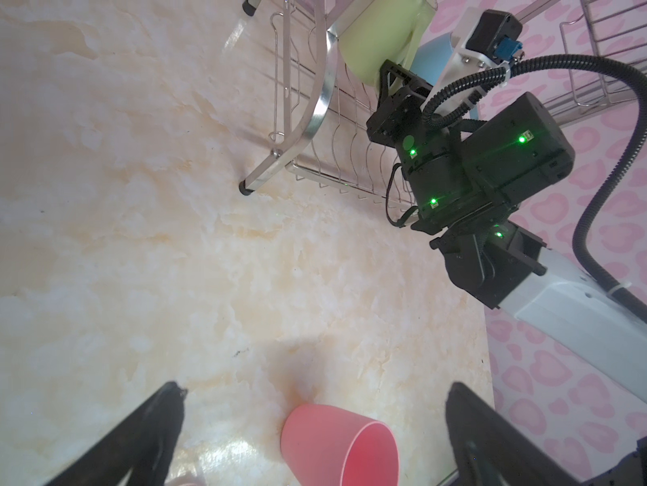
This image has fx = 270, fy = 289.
Question: Identify the one closer to the camera: the spot at pixel (120, 75) or the spot at pixel (609, 446). Format: JSON
Answer: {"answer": "spot at pixel (120, 75)"}

Question: Are the camera and the spot at pixel (166, 158) less than 50 centimetres apart? Format: JSON
Answer: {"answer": true}

Question: Of the spot at pixel (467, 389) and the spot at pixel (261, 326), which sits deeper in the scene? Format: JSON
Answer: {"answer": "spot at pixel (261, 326)"}

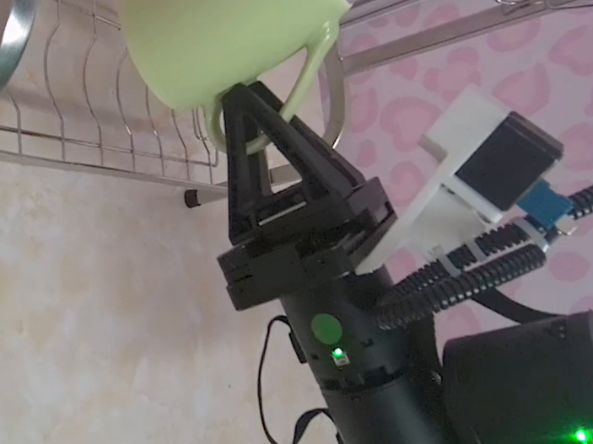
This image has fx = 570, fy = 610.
Question: Identify the one closer to the camera: the spot at pixel (53, 152) or the spot at pixel (561, 406). Format: JSON
Answer: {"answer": "spot at pixel (561, 406)"}

Question: Are the camera and the spot at pixel (317, 375) less than 55 centimetres apart? Format: JSON
Answer: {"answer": true}

Question: Of the spot at pixel (277, 351) and the spot at pixel (27, 185), which sits deeper in the scene? Format: JSON
Answer: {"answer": "spot at pixel (277, 351)"}

